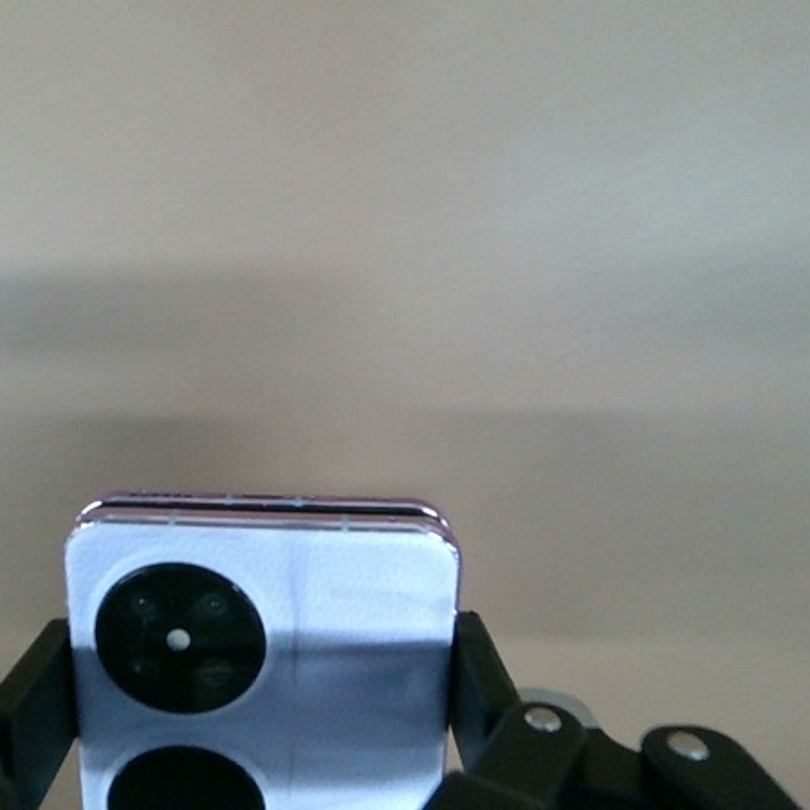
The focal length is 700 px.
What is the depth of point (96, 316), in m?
0.264
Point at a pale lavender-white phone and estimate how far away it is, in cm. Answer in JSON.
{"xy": [262, 648], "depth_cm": 12.9}
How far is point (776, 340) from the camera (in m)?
0.249
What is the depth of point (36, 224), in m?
0.260
